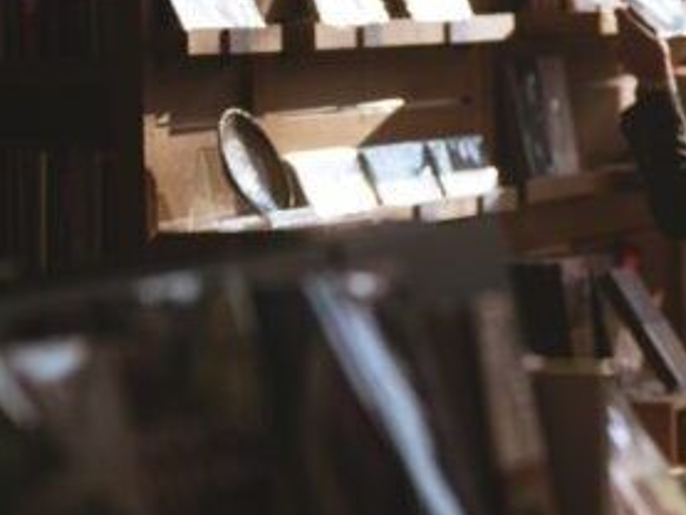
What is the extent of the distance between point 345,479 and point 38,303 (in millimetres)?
271

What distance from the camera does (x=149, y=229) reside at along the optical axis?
4.59 m

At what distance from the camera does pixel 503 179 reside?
18.4ft

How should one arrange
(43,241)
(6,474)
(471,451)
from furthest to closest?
(43,241) → (471,451) → (6,474)

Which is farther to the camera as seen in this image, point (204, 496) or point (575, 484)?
point (575, 484)

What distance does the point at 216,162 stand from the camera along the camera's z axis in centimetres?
471

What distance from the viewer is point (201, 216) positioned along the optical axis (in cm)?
469

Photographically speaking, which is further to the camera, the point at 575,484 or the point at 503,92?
the point at 503,92

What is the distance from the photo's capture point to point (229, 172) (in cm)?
464

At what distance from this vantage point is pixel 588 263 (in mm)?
4475

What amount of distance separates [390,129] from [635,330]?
0.62m

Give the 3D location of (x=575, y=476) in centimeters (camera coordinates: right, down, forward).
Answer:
(18, 17, 211)

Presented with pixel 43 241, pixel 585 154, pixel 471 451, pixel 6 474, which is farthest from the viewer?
pixel 585 154

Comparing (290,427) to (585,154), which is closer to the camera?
(290,427)

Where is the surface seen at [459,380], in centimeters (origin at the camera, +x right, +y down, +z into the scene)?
(8, 9, 194)

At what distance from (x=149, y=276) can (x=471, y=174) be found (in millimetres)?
3601

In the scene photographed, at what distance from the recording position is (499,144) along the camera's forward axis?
5621 millimetres

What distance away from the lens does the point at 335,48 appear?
4.80 metres

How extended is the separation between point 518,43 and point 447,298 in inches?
151

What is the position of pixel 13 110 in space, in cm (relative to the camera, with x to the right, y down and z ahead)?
(-64, -29, 520)

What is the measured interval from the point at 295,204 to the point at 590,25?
109 centimetres

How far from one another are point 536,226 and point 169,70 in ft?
4.64

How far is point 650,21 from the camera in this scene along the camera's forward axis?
5.72 meters
